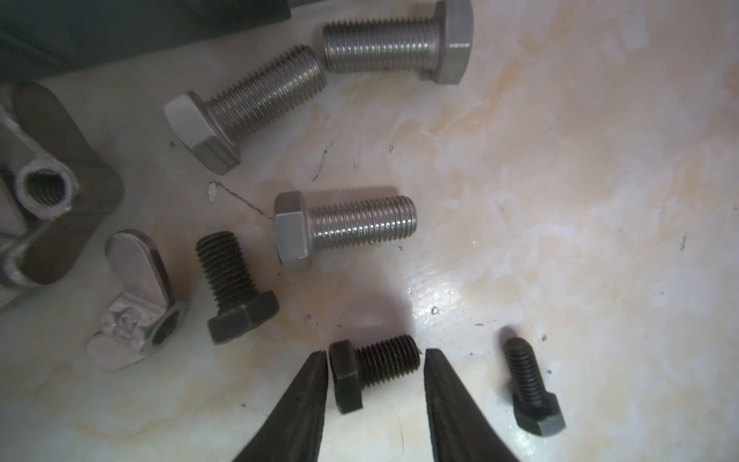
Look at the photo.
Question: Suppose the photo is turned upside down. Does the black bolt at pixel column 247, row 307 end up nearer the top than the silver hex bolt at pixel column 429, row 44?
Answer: yes

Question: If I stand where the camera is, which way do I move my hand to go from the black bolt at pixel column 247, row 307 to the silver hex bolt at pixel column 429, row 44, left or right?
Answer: right

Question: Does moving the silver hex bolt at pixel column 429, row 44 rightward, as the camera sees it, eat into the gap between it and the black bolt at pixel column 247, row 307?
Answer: no

